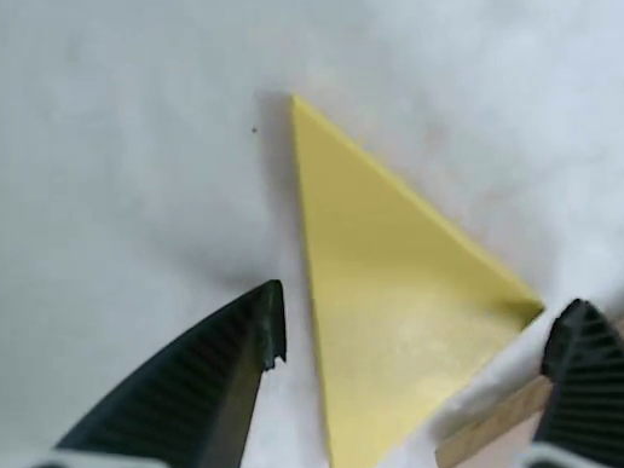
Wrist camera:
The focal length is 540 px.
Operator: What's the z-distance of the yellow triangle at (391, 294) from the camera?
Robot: 12.6 cm
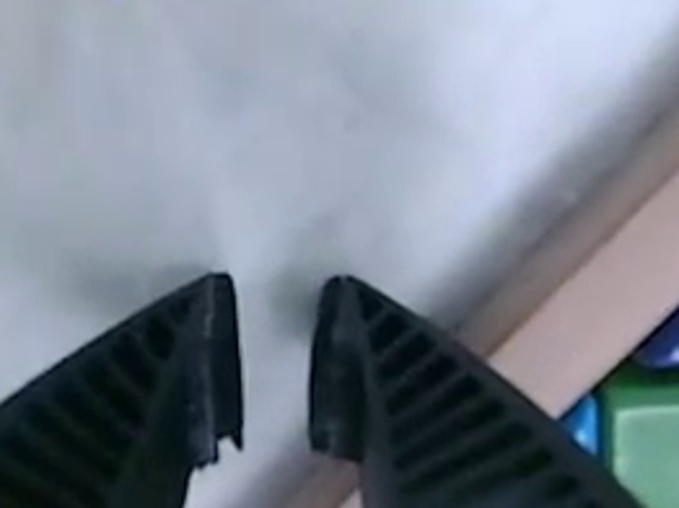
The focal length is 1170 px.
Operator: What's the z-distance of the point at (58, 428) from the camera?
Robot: 9.8 cm
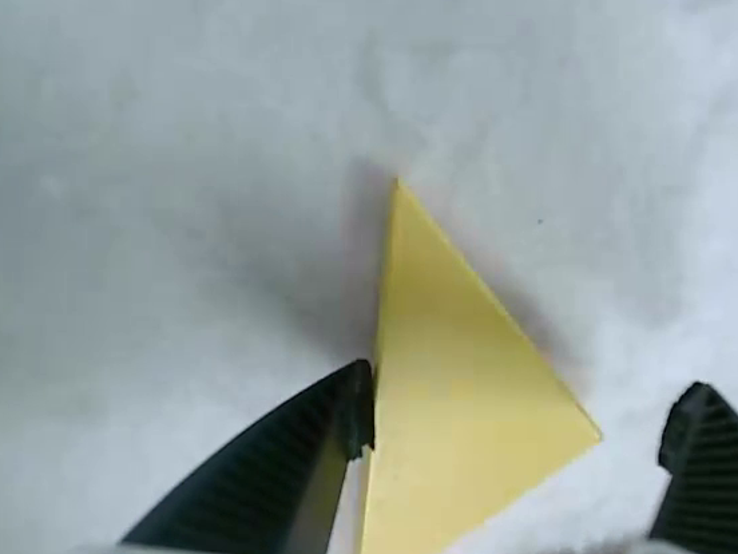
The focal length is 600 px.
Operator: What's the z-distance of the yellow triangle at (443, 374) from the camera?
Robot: 12.6 cm
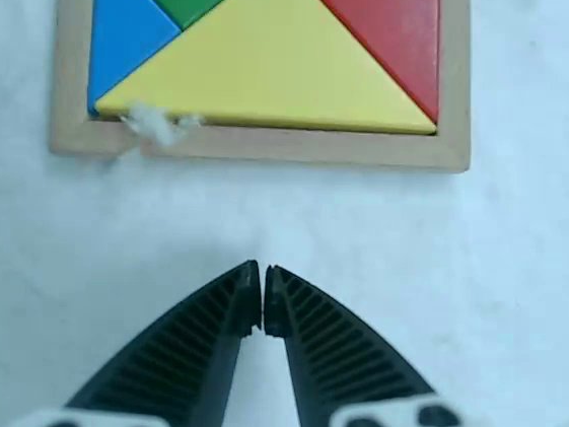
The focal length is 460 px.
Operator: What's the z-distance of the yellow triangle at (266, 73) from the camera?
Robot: 13.8 cm
